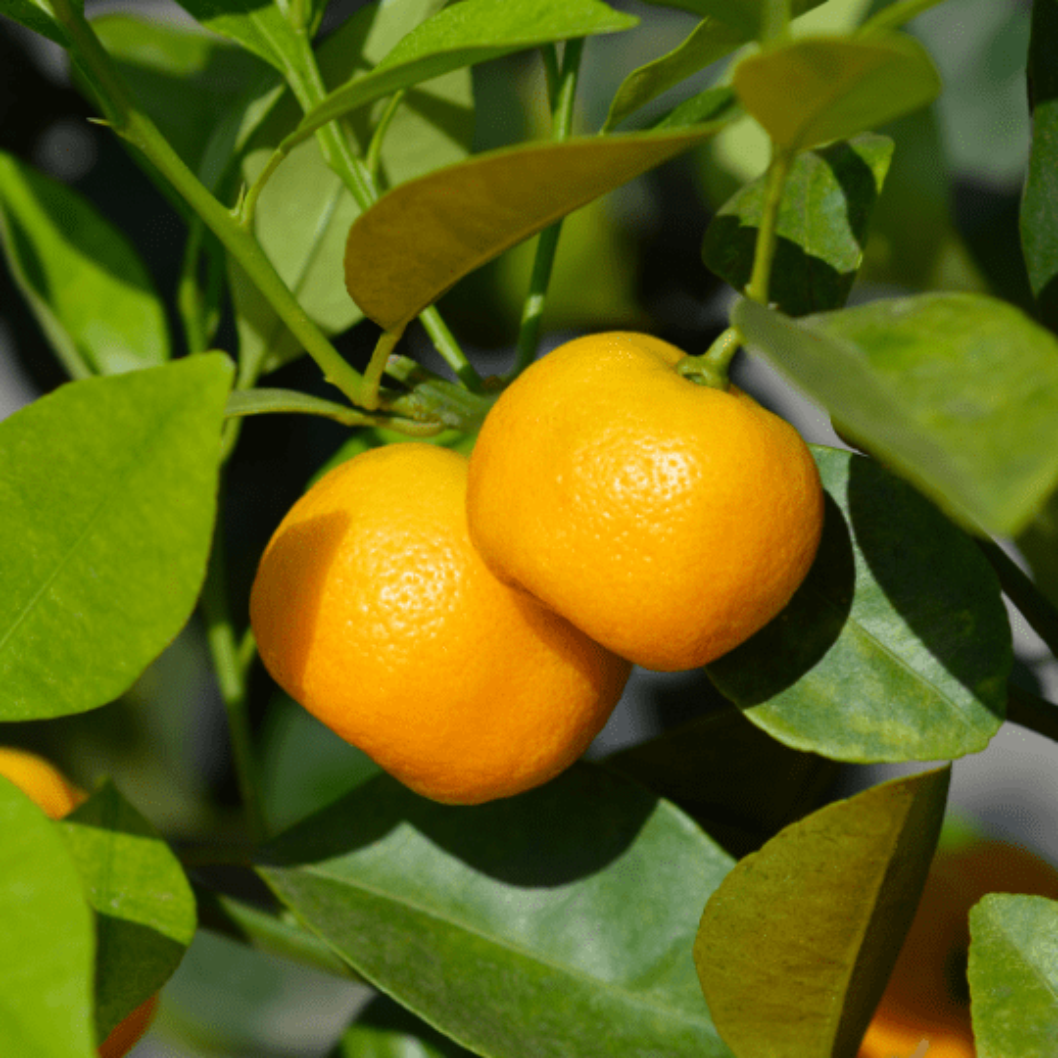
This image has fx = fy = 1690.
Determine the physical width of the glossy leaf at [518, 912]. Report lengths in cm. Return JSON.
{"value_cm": 3.8}
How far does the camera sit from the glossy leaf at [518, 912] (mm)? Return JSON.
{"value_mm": 220}
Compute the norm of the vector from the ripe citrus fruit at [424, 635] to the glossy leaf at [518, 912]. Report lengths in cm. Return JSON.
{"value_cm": 4.9}
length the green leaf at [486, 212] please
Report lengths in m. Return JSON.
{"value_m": 0.041}
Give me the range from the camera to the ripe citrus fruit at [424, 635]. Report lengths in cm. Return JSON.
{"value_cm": 19.1}
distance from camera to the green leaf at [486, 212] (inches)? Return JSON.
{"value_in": 6.6}
